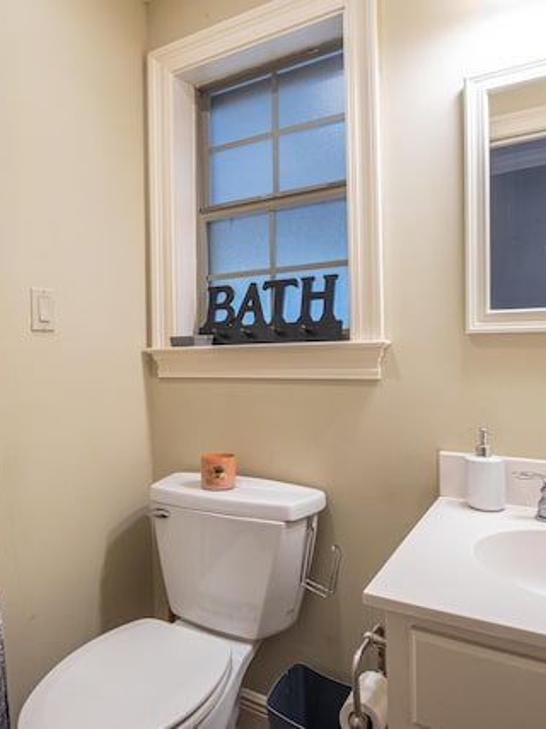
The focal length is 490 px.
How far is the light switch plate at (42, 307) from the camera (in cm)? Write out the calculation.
Edge pixels: (42, 288), (43, 332)
Physical span ≈ 11.6 cm
Span in the image = √((43 - 42)² + (332 - 288)²) = 44 px
Depth = focal length · physical span / span in the image = 490 · 11.6 / 44 = 129.2 cm
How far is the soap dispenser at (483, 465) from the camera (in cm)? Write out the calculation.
Edge pixels: (484, 428), (484, 511)
Physical span ≈ 18.1 cm
Span in the image = 511 - 428 = 83 px
Depth = focal length · physical span / span in the image = 490 · 18.1 / 83 = 106.9 cm
